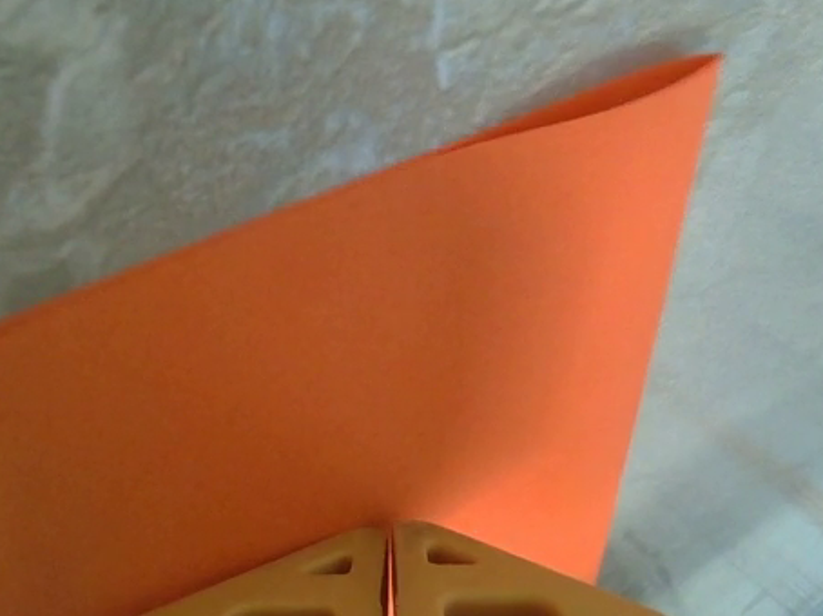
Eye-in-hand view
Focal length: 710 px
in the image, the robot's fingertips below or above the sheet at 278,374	below
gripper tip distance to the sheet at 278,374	4.1 centimeters
